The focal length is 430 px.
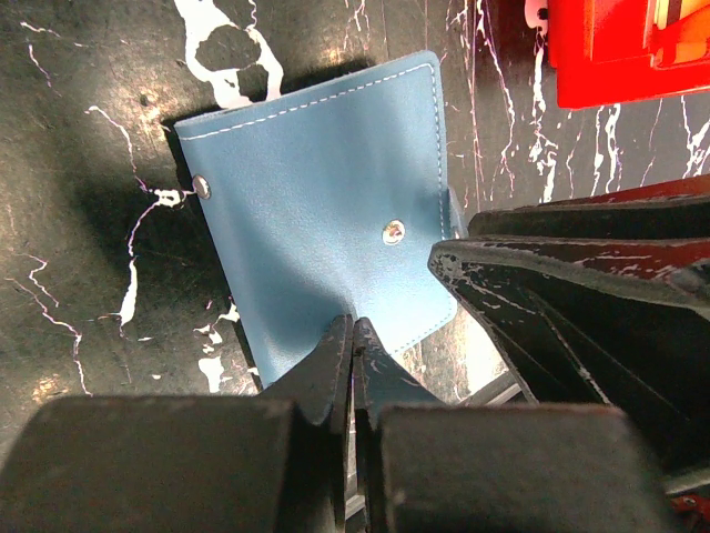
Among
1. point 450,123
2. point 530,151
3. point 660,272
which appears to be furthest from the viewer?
point 530,151

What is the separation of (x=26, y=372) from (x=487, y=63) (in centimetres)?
18.3

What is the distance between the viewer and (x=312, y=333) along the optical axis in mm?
142

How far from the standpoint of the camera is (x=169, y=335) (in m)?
0.134

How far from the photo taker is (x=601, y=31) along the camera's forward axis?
14.0 cm

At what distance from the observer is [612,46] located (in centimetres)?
14.1

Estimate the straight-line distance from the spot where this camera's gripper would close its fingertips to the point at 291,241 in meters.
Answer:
0.040

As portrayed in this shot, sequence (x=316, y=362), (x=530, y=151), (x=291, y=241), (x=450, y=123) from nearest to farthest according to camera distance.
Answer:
(x=316, y=362) < (x=291, y=241) < (x=450, y=123) < (x=530, y=151)

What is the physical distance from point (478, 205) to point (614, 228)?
0.264 feet

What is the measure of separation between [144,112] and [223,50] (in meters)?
0.027

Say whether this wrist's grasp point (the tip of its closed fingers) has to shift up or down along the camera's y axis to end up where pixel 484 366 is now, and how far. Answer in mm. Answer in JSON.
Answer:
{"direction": "down", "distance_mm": 32}

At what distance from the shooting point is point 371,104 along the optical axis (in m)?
0.123

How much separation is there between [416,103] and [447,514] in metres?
0.123

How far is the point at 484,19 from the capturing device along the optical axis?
0.518 ft

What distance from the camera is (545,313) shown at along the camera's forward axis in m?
0.104

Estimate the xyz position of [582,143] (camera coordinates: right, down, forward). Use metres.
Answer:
(0.113, -0.063, 0.214)

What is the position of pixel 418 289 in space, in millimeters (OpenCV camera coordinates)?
(23, 7, 162)

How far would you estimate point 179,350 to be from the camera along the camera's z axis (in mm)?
137

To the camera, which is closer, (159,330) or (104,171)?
(104,171)

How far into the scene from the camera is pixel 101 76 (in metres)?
0.104

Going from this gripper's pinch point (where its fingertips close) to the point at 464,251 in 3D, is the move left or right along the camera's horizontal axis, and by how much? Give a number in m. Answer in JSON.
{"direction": "right", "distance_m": 0.032}

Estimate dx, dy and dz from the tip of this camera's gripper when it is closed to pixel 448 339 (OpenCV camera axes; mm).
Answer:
(46, 14, 58)

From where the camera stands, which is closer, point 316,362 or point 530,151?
point 316,362

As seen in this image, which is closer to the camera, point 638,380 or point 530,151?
point 638,380

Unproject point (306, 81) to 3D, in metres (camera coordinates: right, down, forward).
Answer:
(-0.015, -0.057, 0.131)

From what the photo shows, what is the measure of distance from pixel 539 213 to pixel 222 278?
98 mm

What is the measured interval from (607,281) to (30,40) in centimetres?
13.1
